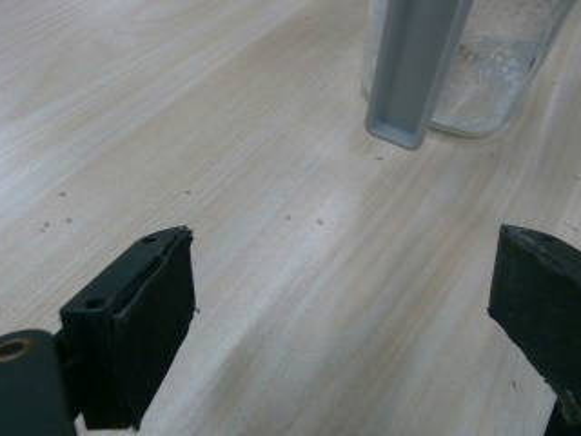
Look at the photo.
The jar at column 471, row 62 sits 14 centimetres from the camera.
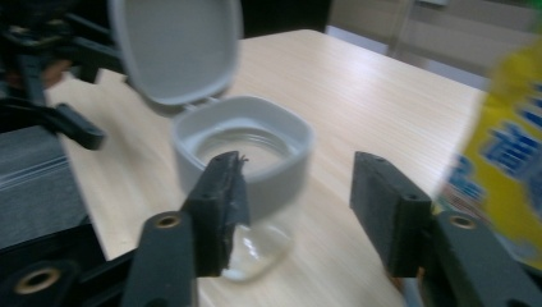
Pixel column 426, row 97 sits 44 centimetres from the camera.
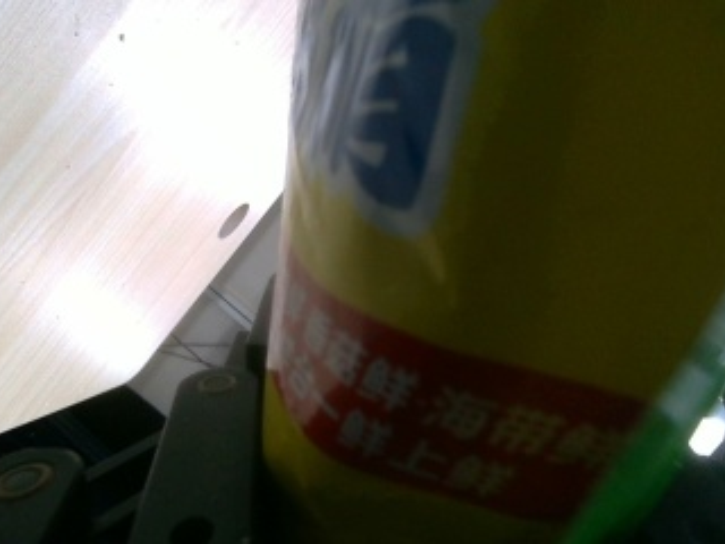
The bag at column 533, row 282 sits 5 centimetres from the camera.
